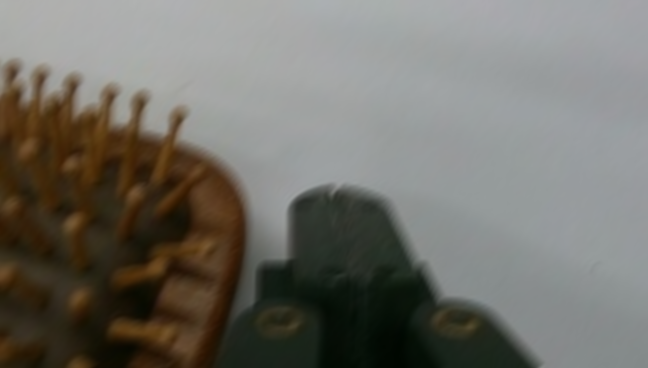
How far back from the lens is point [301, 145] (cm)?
13.3 centimeters
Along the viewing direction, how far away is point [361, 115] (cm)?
13.7 centimeters
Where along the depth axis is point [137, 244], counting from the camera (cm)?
10.2 centimeters
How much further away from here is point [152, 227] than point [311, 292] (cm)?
3.0 centimeters
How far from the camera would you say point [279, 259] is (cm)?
11.3 centimeters
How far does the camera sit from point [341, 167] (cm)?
12.9 centimeters
